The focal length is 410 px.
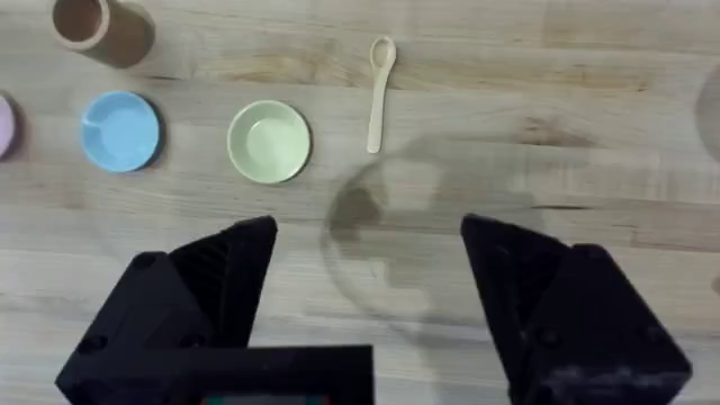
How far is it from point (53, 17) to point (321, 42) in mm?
228

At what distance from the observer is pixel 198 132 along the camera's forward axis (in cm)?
40.5

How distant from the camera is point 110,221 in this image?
16.31 inches

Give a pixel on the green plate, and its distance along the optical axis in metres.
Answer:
(268, 140), 0.398 metres

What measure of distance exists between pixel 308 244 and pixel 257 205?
64mm

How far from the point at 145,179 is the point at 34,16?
19.6cm

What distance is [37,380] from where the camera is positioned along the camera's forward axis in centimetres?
42.5

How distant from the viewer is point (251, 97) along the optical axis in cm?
40.1

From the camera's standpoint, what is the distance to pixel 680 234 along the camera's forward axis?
0.385 metres

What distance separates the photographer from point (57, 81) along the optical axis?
410 millimetres

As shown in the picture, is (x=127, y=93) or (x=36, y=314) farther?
(x=36, y=314)

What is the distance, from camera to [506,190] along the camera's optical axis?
391 mm

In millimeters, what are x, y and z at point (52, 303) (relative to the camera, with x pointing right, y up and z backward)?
(-321, -109, -421)

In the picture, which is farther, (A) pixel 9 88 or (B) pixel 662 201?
(A) pixel 9 88

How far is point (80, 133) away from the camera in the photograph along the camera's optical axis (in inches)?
15.76

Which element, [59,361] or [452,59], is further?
[59,361]

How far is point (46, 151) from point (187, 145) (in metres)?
0.146

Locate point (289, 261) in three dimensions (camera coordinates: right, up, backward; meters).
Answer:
(-0.074, -0.064, -0.406)
